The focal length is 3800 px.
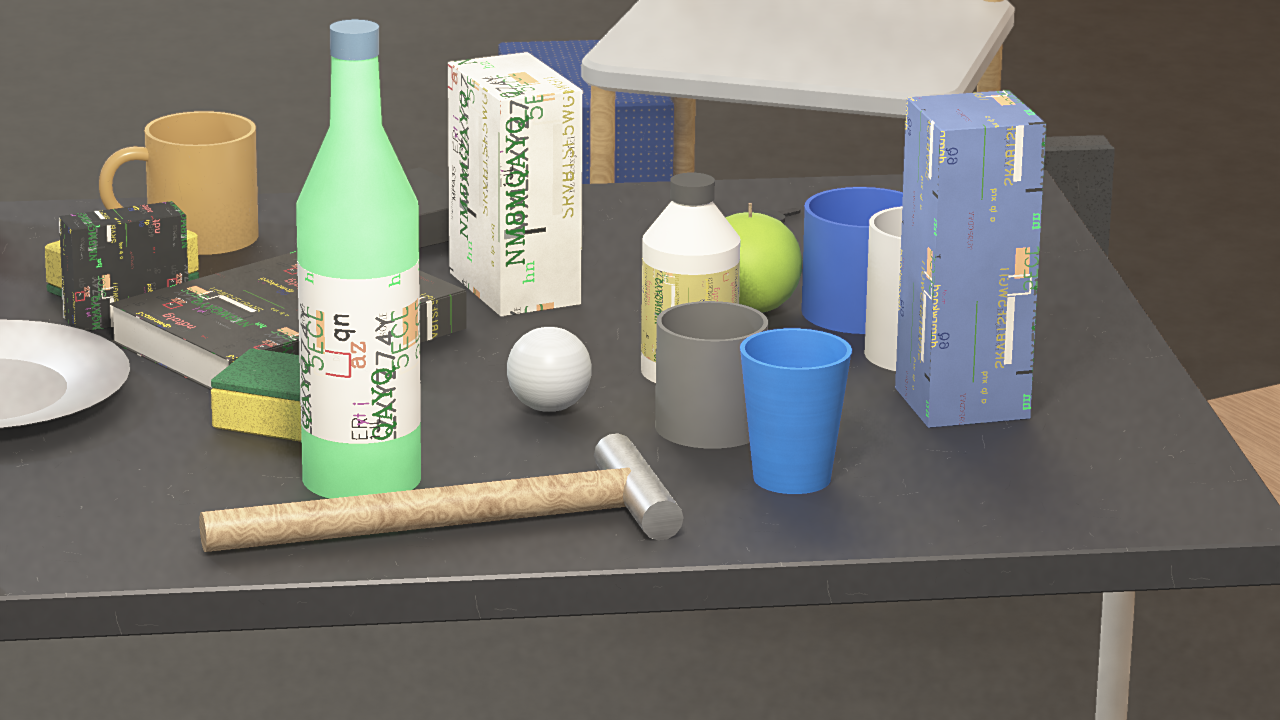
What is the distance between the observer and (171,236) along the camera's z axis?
267.3 cm

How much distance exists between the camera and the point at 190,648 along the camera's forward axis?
155.24 inches

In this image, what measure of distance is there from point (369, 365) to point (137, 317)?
0.308 m

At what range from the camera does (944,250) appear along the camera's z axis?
97.68 inches

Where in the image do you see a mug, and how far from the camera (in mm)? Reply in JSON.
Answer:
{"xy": [703, 373], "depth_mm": 2471}

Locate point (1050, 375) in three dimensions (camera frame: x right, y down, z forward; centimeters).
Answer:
(28.2, 1.1, 261.6)

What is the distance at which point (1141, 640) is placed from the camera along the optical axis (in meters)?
3.987

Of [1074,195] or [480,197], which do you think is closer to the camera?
[480,197]

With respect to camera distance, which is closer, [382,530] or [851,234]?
[382,530]

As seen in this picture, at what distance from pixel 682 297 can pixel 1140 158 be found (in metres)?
2.983

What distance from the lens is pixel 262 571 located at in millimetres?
2306

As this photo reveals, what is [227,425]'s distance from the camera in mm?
2506

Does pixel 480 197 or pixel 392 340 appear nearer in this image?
pixel 392 340

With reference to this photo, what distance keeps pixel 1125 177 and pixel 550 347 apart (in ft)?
9.731

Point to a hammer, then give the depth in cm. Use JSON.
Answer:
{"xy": [458, 505], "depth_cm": 235.6}

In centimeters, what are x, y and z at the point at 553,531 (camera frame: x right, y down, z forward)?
(-5.4, 10.7, 236.5)

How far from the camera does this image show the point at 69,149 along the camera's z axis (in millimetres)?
5435

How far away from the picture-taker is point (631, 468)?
239.3cm

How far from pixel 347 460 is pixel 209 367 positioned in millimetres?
215
